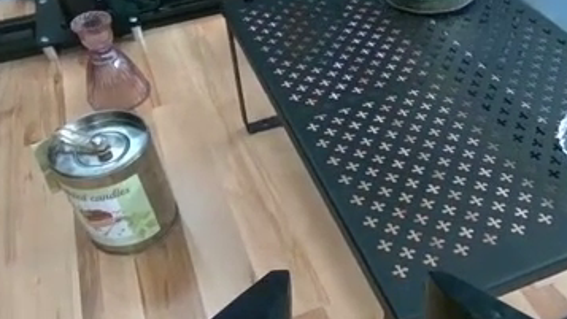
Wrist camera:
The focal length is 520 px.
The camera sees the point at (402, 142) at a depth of 29.1 centimeters.
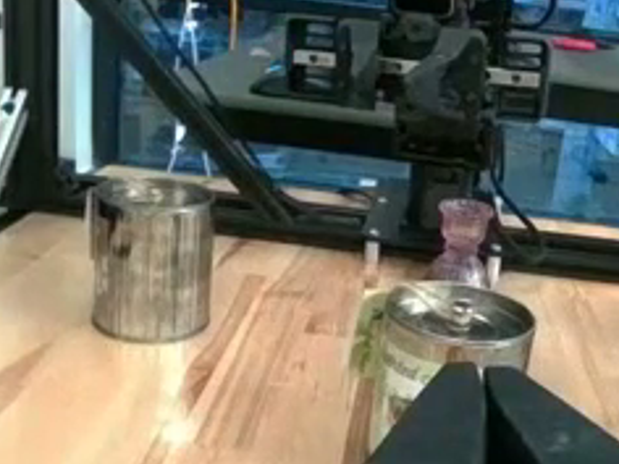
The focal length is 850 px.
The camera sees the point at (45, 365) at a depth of 51.6 centimeters.
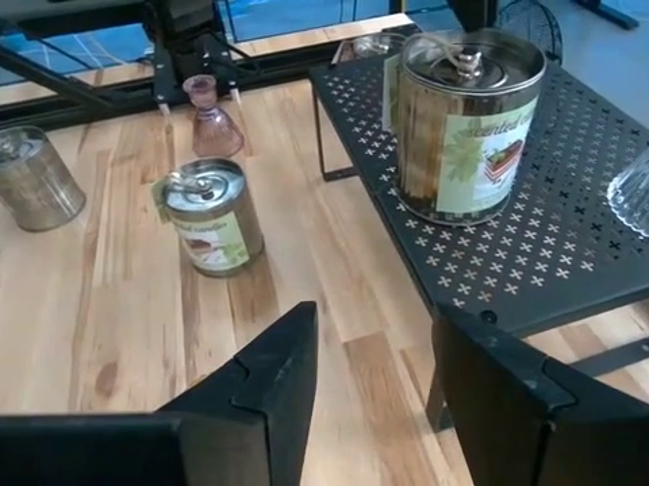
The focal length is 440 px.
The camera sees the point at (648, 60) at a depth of 225.3 centimeters.
